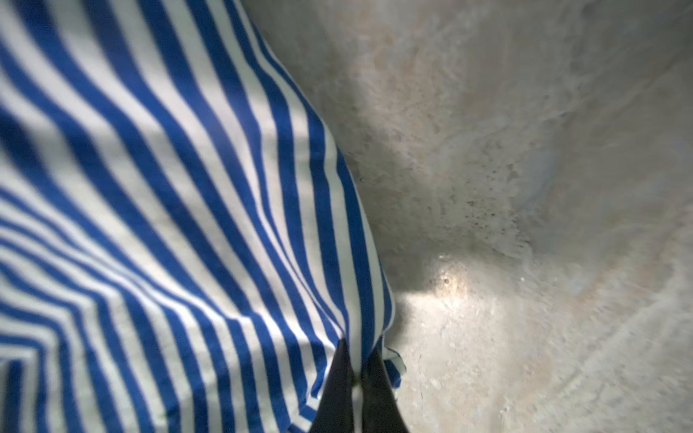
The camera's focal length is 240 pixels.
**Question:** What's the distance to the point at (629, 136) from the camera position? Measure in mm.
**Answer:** I'd say 70 millimetres.

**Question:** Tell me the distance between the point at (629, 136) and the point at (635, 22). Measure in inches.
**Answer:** Around 1.1 inches, point to point.

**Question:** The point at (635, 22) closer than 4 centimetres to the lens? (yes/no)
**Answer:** No.

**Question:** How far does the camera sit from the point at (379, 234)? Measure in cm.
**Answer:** About 10.0 centimetres.

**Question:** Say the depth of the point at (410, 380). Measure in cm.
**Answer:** It's about 12.2 centimetres away.

